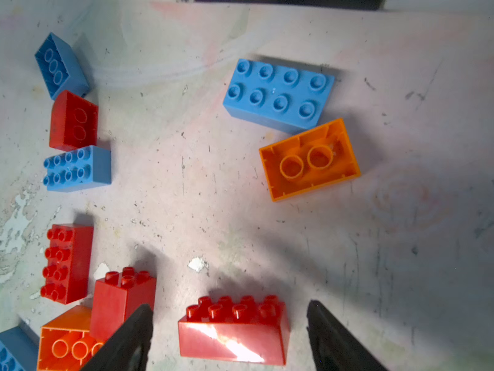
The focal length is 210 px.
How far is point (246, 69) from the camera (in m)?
0.137
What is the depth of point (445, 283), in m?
0.112
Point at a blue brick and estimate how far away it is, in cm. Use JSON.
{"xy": [278, 97], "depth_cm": 12.8}
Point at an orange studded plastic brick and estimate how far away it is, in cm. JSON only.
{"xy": [311, 161], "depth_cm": 13.0}
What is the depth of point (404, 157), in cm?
12.3
